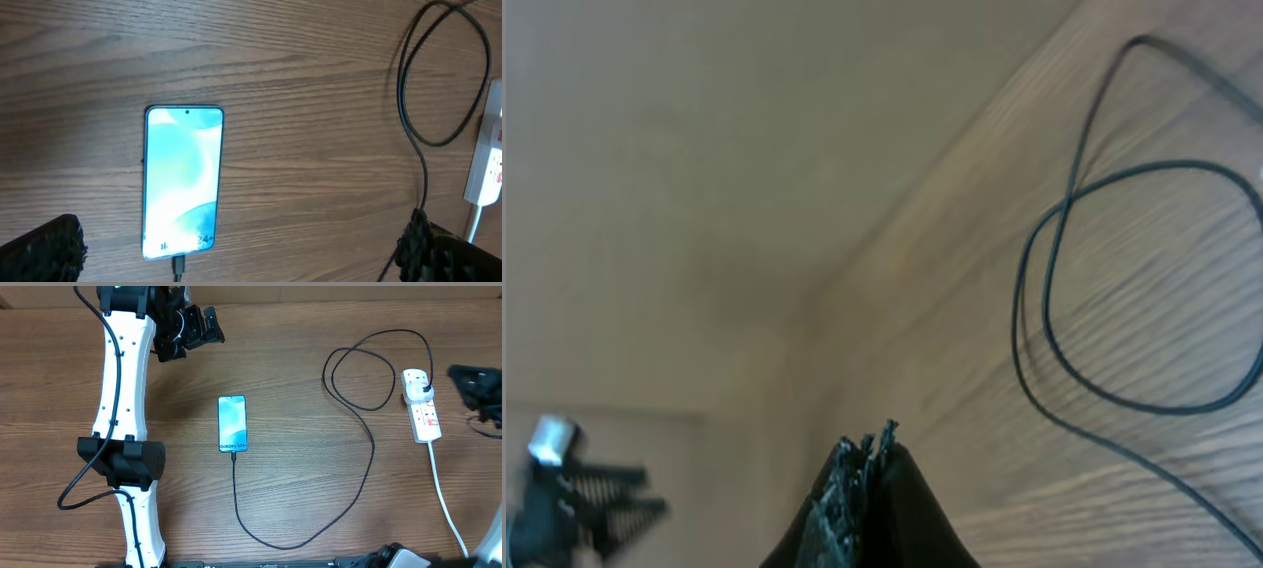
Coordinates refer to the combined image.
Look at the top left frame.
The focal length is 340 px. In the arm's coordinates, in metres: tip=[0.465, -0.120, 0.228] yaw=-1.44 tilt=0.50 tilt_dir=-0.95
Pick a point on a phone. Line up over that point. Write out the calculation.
Phone: at (182, 181)
Going straight down, the gripper lands at: (134, 97)
Offset right in the image ≈ 0.038 m
Offset up in the image ≈ -0.085 m
Image right, in the arm's axes = (cos(yaw), sin(yaw)) = (cos(-1.44), sin(-1.44)) = (0.130, -0.991)
Image up, in the arm's axes = (-sin(yaw), cos(yaw)) = (0.991, 0.130)
Move = offset right · image right + offset up · image up = 0.038 · (0.130, -0.991) + (-0.085) · (0.991, 0.130) = (-0.079, -0.049) m
Goal = tip + move = (0.465, -0.120) + (-0.079, -0.049) = (0.386, -0.169) m
Distance to move = √((-0.079)² + (-0.049)²) = 0.093 m
Lined up before moving (within 0.02 m)? 0.093 ≥ 0.02, so no
